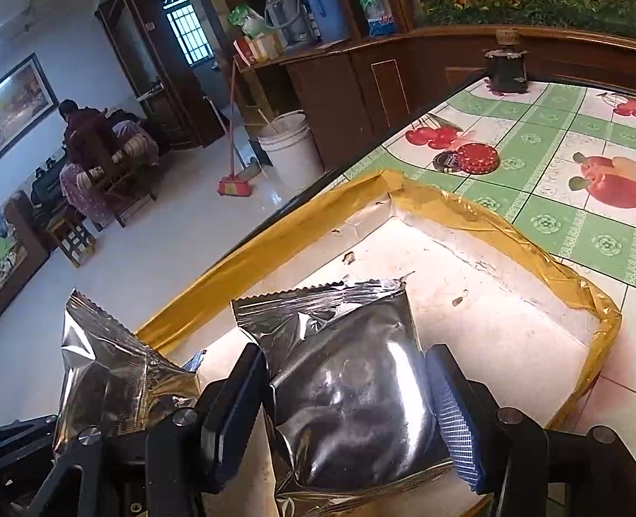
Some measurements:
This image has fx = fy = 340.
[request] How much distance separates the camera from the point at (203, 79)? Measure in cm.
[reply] Approximately 332.9 cm.
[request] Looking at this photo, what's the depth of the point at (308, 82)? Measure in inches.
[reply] Close to 56.2 in.
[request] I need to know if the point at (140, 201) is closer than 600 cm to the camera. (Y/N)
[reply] Y.
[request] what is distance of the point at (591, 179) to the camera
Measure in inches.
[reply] It's roughly 8.4 in from the lens.
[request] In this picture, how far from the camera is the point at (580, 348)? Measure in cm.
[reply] I'd estimate 13.3 cm.
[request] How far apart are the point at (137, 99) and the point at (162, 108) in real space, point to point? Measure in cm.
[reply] It's about 74.7 cm.
